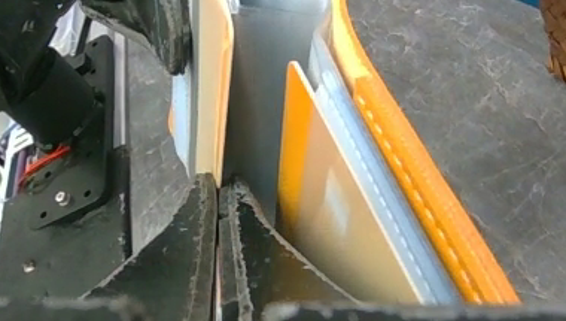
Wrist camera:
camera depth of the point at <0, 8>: 410 millimetres
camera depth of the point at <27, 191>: 494 millimetres
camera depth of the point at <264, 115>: 148 millimetres
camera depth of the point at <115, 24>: 213 millimetres
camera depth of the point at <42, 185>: 485 millimetres
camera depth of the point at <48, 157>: 497 millimetres
